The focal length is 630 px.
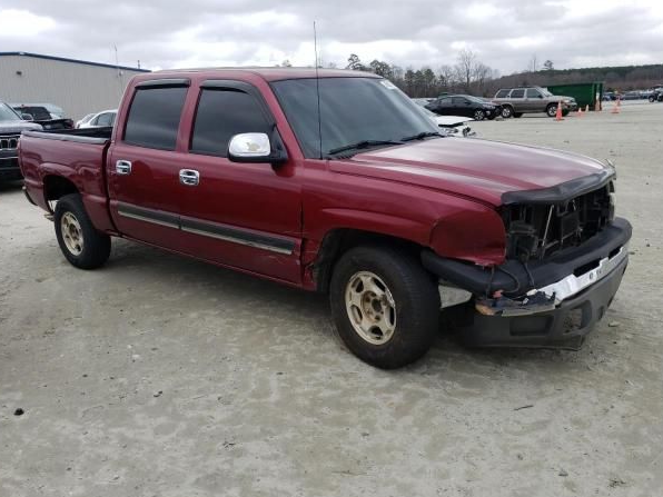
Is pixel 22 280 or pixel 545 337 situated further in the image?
pixel 22 280

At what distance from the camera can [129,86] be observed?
222 inches

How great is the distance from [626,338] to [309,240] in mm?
2183

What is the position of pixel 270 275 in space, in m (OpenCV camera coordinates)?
(-0.42, 0.18, 4.35)

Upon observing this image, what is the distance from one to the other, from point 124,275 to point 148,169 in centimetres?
147

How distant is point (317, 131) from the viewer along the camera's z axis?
13.6 ft

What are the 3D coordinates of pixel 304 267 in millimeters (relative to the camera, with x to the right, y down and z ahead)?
(-177, 123, 4077)

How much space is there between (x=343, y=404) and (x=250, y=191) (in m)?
1.59

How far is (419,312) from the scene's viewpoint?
3.48m

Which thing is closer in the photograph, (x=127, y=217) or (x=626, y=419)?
(x=626, y=419)

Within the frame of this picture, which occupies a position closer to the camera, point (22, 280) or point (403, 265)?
point (403, 265)

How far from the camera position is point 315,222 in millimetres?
3888

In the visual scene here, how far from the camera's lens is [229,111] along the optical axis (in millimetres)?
4496

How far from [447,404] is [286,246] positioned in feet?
4.76

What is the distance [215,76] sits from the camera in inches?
184

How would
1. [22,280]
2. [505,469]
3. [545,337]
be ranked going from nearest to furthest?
[505,469] < [545,337] < [22,280]

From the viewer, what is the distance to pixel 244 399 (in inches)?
139

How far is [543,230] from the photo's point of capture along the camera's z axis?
3429 mm

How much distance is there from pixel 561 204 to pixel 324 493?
1.91m

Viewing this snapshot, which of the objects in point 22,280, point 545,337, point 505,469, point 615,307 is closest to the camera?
point 505,469

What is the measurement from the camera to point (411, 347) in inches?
141

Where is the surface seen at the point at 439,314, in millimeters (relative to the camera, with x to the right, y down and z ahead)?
(619, 375, 3573)

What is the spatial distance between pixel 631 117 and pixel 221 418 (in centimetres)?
3030
